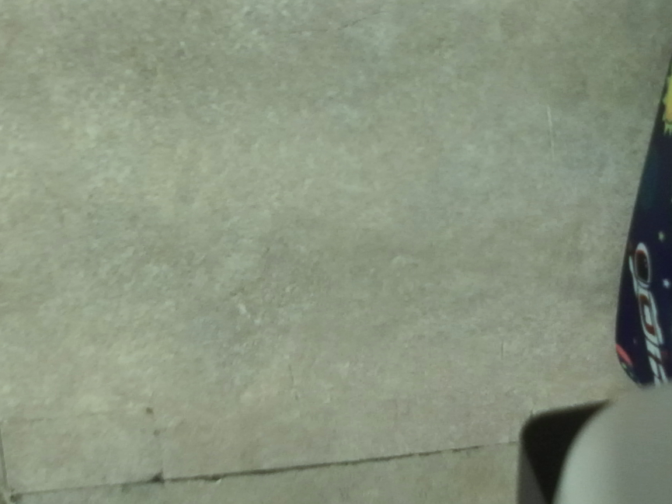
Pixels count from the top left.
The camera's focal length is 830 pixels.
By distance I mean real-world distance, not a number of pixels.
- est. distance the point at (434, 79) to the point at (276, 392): 10.5 cm.
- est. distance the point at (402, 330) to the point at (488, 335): 2.8 cm.
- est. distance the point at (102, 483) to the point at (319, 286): 8.8 cm.
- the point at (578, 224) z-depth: 24.1 cm.
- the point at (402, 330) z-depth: 25.0 cm.
